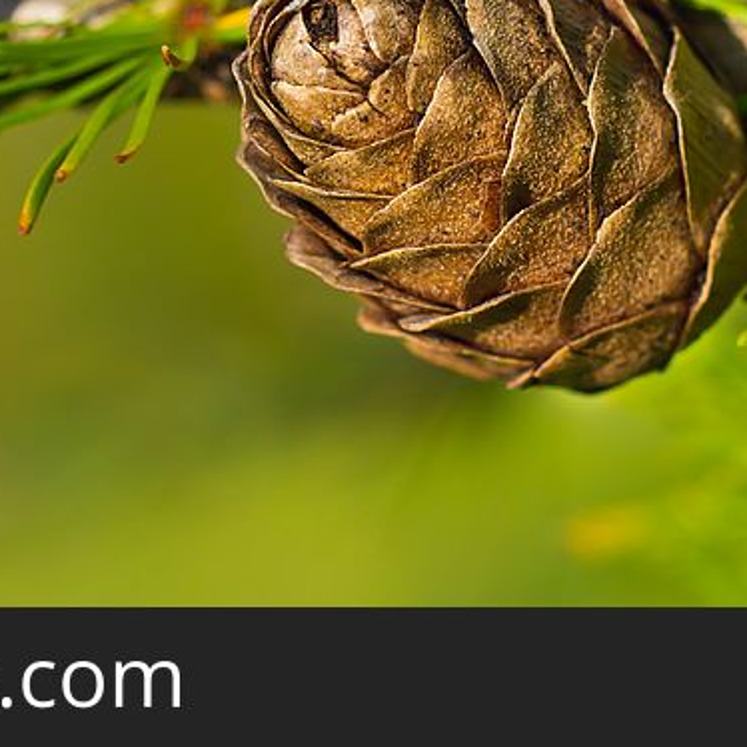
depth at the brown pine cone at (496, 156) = 10.7 cm.
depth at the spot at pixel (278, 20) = 10.8 cm.
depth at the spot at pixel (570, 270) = 11.0 cm.
